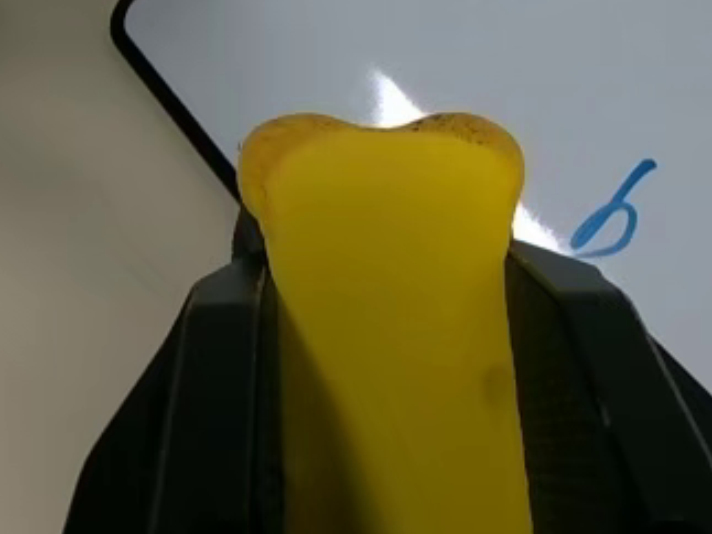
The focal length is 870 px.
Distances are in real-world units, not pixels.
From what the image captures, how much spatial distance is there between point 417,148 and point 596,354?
1.38 inches

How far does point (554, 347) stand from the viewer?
0.269 ft

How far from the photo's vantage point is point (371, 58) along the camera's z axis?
22.5cm

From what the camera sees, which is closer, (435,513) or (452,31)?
(435,513)

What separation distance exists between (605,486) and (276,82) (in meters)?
0.18

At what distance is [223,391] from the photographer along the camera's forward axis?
0.236ft

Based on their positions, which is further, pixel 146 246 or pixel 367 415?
pixel 146 246

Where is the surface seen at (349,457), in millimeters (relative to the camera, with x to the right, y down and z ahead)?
(-1, 19, 88)

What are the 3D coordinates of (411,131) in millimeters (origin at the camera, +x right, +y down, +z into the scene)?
(6, -16, 103)

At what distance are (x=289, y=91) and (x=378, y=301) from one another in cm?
14.5

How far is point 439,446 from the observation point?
8.8cm

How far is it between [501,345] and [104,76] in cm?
18.4

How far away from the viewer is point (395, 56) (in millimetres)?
224

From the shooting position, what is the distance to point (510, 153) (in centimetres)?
10.3

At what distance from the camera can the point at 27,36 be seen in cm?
24.9

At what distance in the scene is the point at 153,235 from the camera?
0.22 metres

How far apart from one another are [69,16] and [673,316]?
187 millimetres

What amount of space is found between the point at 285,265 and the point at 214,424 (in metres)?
0.03

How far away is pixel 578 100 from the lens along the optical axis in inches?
8.22

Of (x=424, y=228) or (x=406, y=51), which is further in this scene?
(x=406, y=51)

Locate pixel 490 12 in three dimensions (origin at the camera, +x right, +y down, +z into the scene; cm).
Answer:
(3.4, -6.5, 22.1)
